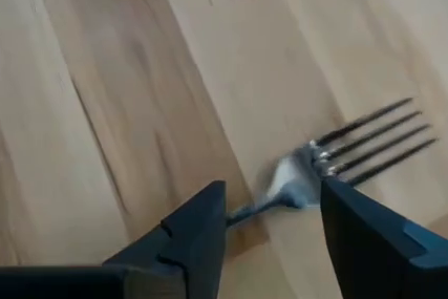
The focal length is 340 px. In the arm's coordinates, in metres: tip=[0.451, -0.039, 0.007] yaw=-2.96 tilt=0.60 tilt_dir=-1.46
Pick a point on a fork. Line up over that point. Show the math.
Fork: pixel (314, 163)
Spot straight below the gripper: (269, 196)
Offset right in the image: about 0.016 m
Offset up in the image: about 0.012 m
Image right, in the arm's axes = (cos(yaw), sin(yaw)) = (cos(-2.96), sin(-2.96)) = (-0.984, -0.181)
Image up, in the arm's axes = (-sin(yaw), cos(yaw)) = (0.181, -0.984)
Move = offset right * image right + offset up * image up = 0.016 * (-0.984, -0.181) + 0.012 * (0.181, -0.984) = (-0.014, -0.015) m
Goal = tip + move = (0.451, -0.039) + (-0.014, -0.015) = (0.437, -0.054) m
Distance to move = sqrt((-0.014)^2 + (-0.015)^2) = 0.021 m
Already lined up (within 0.02 m)? 0.021 >= 0.02, so no
